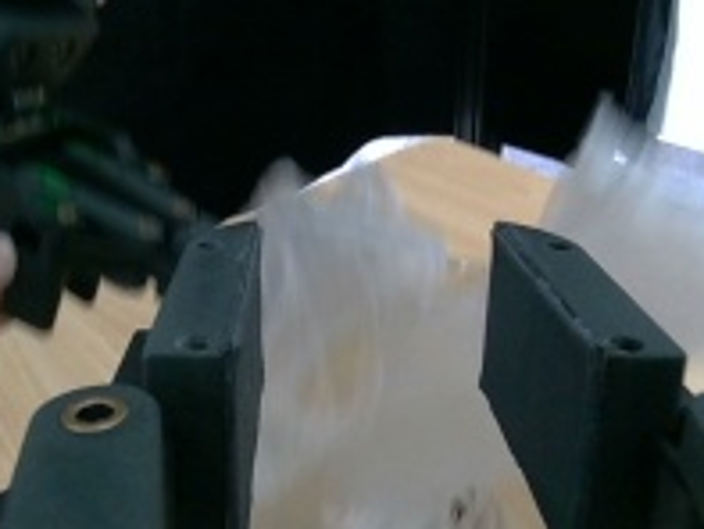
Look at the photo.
- more distant of the spot at pixel (x=534, y=323) / the spot at pixel (x=184, y=5): the spot at pixel (x=184, y=5)
- the spot at pixel (x=330, y=80) camera depth: 1.59 m
- greater camera distance (the spot at pixel (x=419, y=198), the spot at pixel (x=355, y=87)): the spot at pixel (x=355, y=87)
- closer: the spot at pixel (x=280, y=123) or the spot at pixel (x=577, y=384): the spot at pixel (x=577, y=384)
